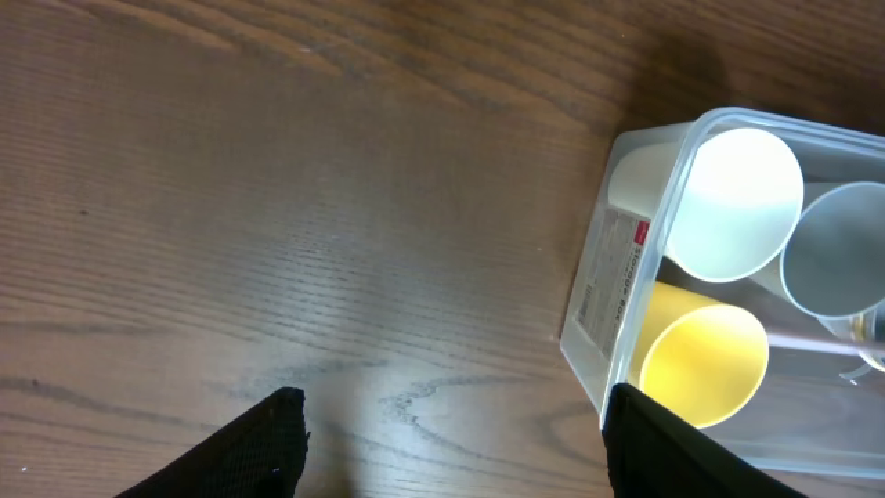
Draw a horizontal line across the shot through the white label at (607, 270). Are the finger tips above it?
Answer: No.
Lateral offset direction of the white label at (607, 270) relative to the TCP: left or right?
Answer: Right.
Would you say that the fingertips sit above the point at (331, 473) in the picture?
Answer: Yes.
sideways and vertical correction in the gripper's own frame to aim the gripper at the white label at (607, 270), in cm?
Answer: Right by 9.7 cm / down by 5.5 cm.
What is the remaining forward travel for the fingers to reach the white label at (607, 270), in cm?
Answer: 16.3 cm.
